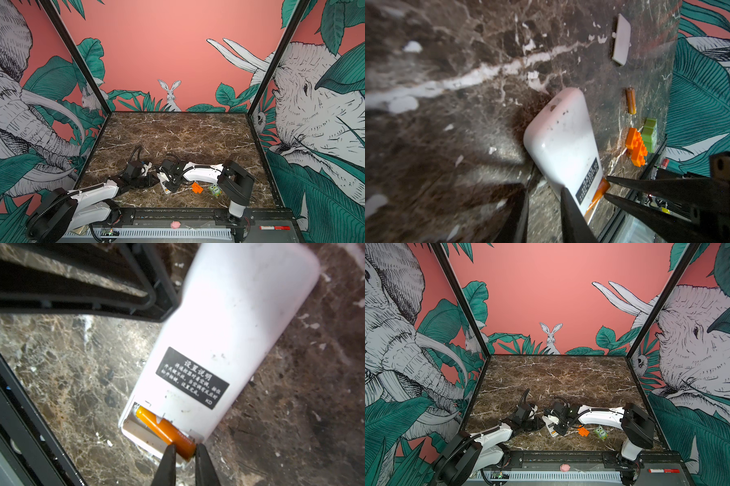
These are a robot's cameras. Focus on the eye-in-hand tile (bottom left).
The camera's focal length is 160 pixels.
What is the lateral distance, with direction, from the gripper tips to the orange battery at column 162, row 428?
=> It's 1 centimetre to the left.
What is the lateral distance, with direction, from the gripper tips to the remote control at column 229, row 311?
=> It's 2 centimetres to the right.
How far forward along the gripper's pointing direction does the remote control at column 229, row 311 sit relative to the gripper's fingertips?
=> Around 2 centimetres forward.
